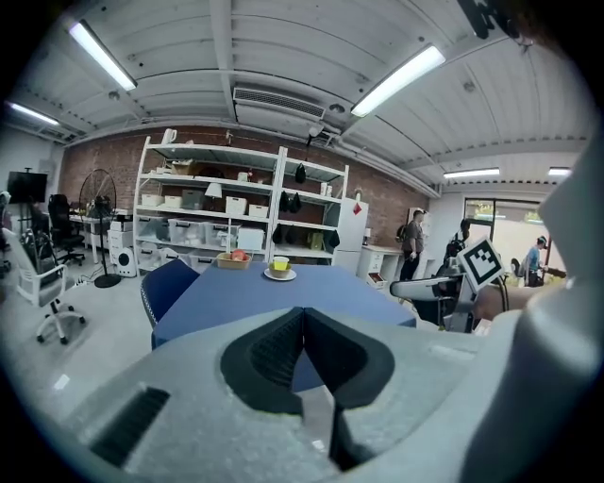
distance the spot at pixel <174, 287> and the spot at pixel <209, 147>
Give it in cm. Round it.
Close to 177 cm.
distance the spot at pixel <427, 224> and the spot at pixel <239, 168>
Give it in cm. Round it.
Close to 503 cm.
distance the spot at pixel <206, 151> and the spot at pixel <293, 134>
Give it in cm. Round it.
Close to 147 cm.
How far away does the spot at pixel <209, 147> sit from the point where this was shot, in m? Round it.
That's 1.43 m.
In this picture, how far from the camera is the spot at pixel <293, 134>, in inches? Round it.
It's 86 in away.
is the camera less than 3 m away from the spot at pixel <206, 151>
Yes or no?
yes
